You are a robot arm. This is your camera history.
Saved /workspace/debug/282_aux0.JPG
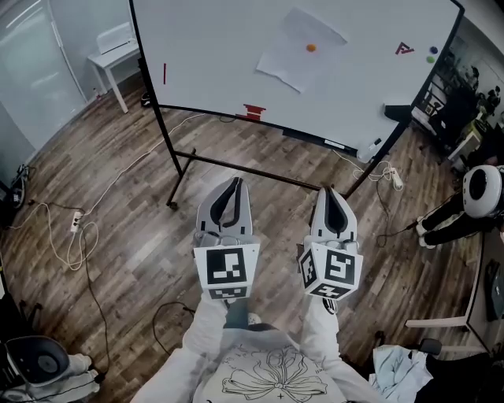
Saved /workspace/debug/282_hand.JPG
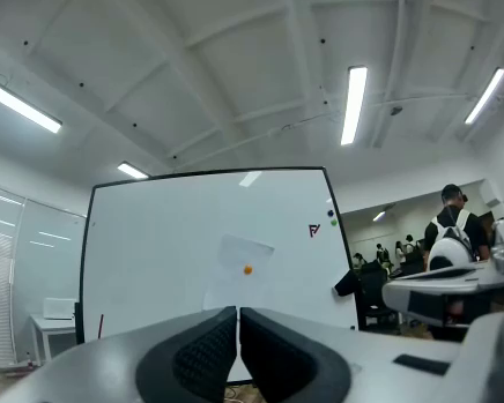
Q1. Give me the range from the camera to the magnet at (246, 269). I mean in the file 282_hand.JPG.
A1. Approximately 658 millimeters

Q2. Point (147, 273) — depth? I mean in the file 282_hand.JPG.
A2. Approximately 599 millimeters

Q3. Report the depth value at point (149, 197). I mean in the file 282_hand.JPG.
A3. Approximately 743 millimeters

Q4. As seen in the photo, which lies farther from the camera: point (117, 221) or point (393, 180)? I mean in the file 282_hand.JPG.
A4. Point (393, 180)

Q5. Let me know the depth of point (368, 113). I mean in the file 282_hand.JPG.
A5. Approximately 3036 millimeters

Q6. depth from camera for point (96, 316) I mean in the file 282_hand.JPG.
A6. Approximately 484 millimeters

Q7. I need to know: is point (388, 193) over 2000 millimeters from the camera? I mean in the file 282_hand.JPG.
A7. Yes

